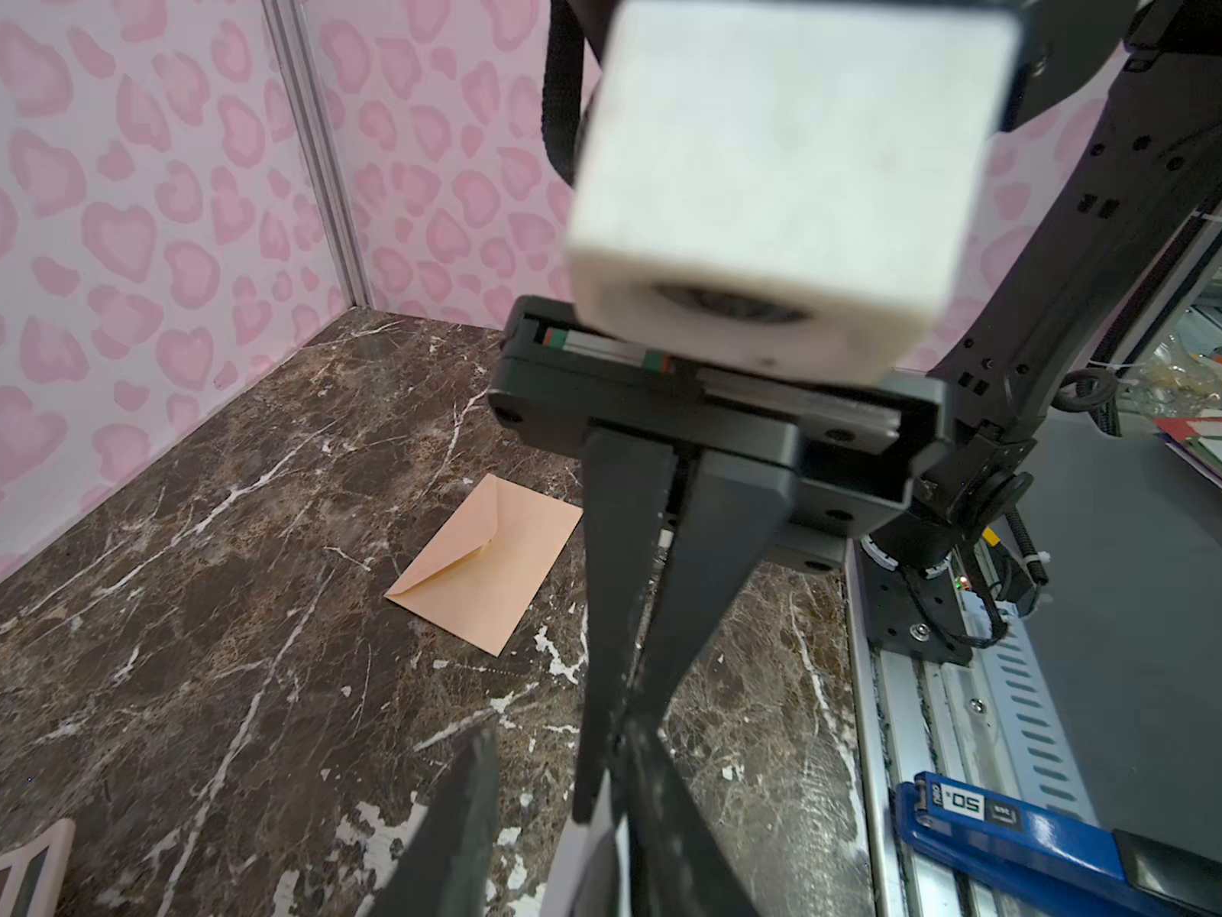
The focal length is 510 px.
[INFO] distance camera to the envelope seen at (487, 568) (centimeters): 45.6
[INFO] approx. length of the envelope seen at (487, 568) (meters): 0.155
